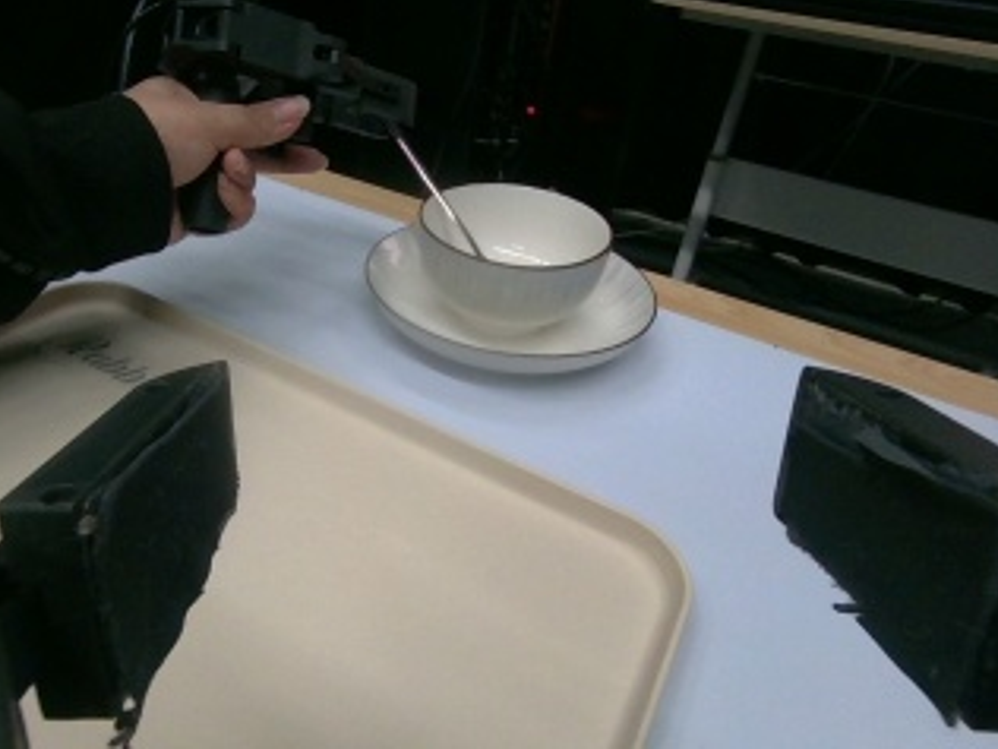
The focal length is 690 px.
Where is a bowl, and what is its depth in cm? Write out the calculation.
Location: (519, 289)
Edges: (421, 259), (607, 259)
Span in the image = 607 − 421 = 186 px
Physical span ≈ 10.2 cm
Depth = focal length × physical span ÷ span in the image = 690 × 10.2 ÷ 186 = 37.8 cm
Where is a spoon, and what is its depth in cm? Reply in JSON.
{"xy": [396, 131], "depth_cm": 41.1}
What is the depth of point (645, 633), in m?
0.260
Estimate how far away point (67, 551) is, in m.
0.064
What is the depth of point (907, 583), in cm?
7.2
